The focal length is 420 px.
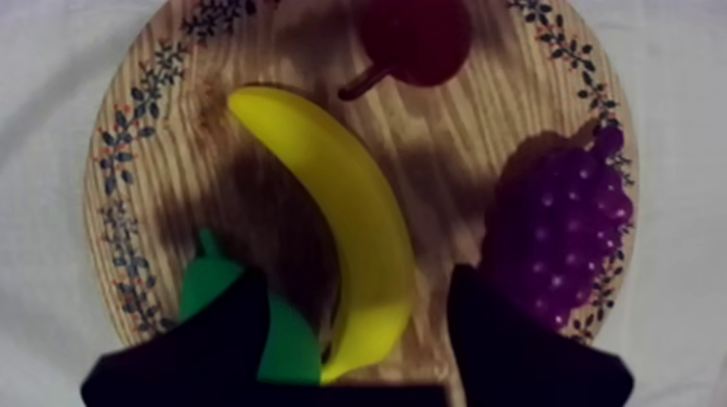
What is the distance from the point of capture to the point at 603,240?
175mm

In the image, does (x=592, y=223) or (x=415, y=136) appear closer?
(x=592, y=223)

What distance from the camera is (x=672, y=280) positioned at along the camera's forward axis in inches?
10.30

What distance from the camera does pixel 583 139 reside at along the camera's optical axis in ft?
0.693

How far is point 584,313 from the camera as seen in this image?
0.233 metres

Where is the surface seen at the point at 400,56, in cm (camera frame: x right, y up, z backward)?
(1.0, 6.0, -16.3)

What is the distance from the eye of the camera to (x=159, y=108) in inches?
6.59

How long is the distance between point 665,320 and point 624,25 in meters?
0.228

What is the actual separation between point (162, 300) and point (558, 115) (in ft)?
0.738

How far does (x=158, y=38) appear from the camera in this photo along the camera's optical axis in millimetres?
160

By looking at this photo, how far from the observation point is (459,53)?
159 mm

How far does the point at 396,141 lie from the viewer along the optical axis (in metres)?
0.198

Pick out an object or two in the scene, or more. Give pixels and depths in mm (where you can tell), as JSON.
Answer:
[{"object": "small red fruit", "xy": [418, 39], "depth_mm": 155}, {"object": "green pear", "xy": [211, 288]}, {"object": "round wooden board", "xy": [142, 195], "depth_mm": 172}, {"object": "yellow banana", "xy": [346, 249], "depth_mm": 170}]

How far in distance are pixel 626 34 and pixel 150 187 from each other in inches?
10.99

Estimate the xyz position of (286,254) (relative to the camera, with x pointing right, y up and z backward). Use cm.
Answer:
(-4.2, -2.4, -19.7)

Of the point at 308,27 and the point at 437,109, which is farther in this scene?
the point at 437,109

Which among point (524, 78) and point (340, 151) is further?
point (524, 78)

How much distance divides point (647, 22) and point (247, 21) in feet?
0.791
